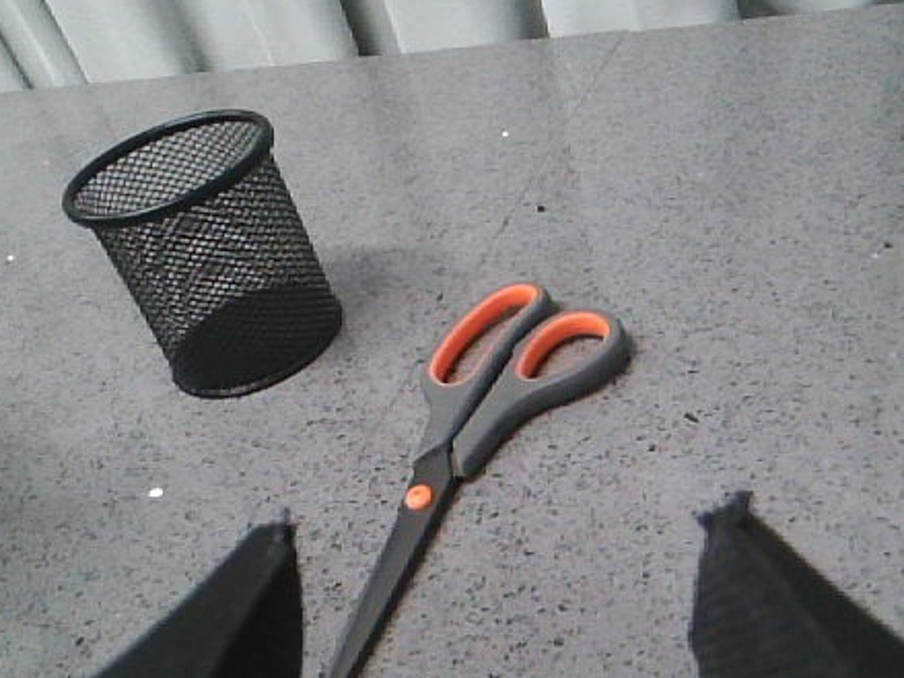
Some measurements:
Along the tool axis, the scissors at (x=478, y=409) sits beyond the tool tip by 24.8 centimetres.
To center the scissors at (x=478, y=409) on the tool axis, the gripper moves 0.8 centimetres to the left and 9.7 centimetres down.
